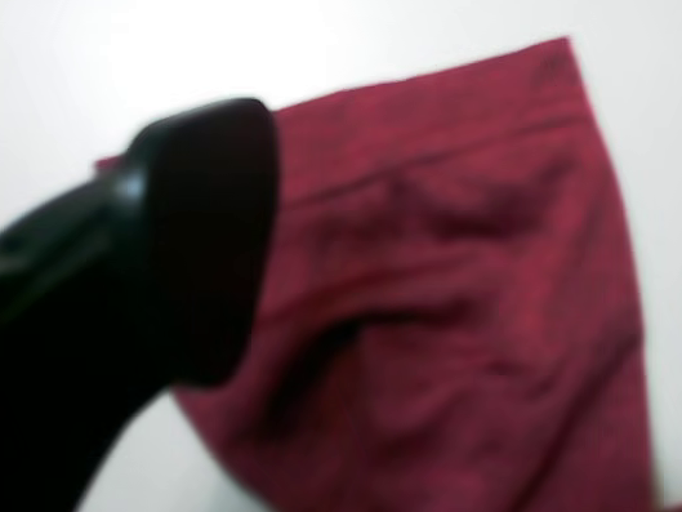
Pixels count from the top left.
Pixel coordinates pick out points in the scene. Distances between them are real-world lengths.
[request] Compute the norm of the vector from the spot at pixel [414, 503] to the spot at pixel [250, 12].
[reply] 10.5 cm
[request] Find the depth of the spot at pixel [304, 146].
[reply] 15.3 cm
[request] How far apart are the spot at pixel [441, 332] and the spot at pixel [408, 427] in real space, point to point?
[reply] 1.8 cm
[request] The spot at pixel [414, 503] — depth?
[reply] 13.0 cm
